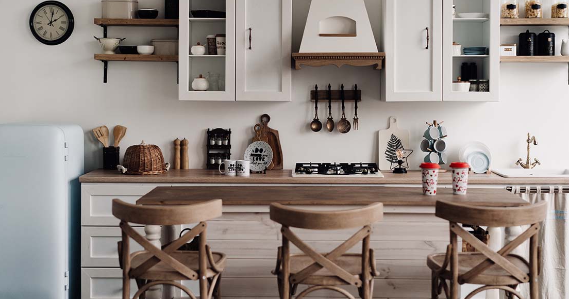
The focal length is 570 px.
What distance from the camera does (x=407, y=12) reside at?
3900mm

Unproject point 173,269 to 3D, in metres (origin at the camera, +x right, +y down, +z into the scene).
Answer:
(-0.45, 0.49, 2.34)

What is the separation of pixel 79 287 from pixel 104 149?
99cm

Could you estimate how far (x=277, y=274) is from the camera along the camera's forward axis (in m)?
2.37

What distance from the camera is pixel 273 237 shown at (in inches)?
108

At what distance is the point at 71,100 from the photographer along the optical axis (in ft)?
14.1

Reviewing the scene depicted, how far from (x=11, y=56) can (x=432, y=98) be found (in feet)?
10.2

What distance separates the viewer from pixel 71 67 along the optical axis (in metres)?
4.29

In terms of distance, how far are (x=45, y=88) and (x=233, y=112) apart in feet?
4.67

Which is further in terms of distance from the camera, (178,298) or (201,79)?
(201,79)

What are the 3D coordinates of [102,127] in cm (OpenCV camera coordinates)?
(-135, -17, 424)

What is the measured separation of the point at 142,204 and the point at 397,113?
7.67 feet

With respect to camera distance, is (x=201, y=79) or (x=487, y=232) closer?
(x=487, y=232)

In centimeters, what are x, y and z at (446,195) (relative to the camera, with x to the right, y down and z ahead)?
(78, 22, 273)

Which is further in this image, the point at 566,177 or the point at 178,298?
the point at 566,177

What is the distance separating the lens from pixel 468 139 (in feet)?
14.1

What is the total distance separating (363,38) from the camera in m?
3.86

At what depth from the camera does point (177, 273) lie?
231 centimetres

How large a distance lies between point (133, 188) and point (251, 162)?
2.92 feet

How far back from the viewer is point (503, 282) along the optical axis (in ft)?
7.52

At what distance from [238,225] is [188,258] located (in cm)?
32
